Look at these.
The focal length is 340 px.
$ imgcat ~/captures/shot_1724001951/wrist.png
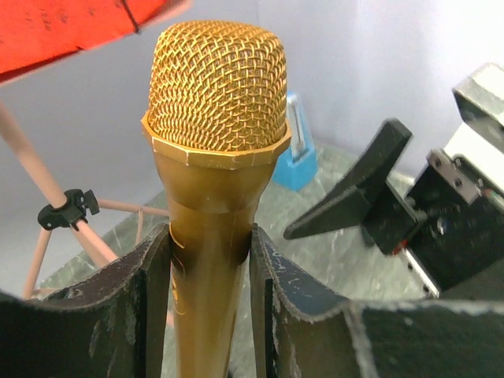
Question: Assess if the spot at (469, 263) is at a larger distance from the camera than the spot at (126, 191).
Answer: No.

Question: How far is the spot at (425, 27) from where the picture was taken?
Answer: About 59.8 cm.

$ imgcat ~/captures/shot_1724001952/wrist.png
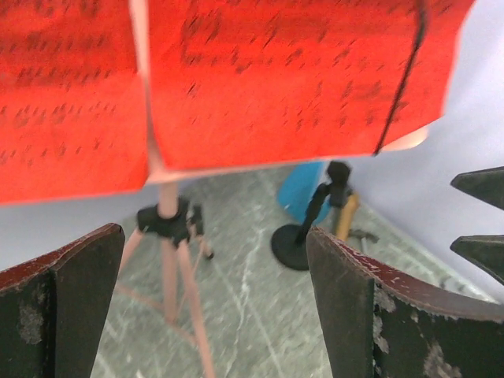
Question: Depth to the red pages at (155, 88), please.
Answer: About 19.8 cm.

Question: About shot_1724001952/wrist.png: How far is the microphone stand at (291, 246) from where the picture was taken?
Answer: About 70.4 cm.

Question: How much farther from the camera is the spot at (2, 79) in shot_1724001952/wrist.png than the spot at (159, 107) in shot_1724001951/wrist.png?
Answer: 6.8 cm.

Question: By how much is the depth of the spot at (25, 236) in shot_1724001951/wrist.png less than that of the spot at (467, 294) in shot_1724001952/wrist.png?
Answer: 12.3 cm.

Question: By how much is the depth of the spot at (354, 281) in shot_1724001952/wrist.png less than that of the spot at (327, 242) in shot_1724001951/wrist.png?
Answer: 55.2 cm.

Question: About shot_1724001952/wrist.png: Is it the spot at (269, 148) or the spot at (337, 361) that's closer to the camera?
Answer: The spot at (337, 361).

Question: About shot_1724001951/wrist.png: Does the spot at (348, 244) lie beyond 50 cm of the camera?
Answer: Yes.

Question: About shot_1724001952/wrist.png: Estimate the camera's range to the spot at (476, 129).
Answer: About 64.9 cm.

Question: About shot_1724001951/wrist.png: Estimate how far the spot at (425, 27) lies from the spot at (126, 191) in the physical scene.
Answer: About 64.7 cm.

